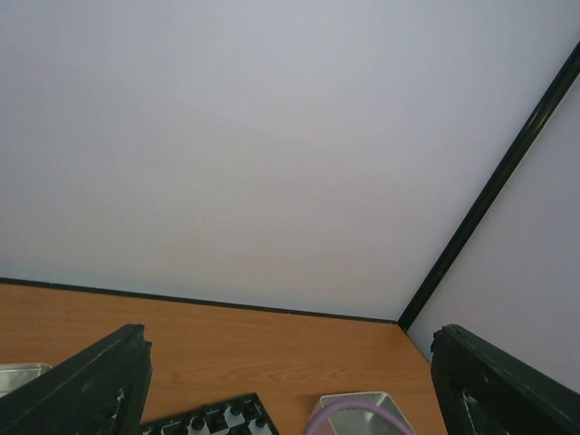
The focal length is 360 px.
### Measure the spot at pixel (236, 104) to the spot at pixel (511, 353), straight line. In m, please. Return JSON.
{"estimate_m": 0.846}

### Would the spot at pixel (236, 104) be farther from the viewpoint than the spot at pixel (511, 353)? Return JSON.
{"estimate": false}

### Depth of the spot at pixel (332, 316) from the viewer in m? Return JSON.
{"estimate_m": 0.991}

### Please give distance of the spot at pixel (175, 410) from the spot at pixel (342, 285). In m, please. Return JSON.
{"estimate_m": 0.543}

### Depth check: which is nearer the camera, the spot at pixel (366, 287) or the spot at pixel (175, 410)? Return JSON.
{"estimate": "spot at pixel (175, 410)"}

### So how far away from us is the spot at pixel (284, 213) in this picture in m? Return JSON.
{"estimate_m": 0.789}

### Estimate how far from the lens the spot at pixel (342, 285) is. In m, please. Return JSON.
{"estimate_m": 0.964}

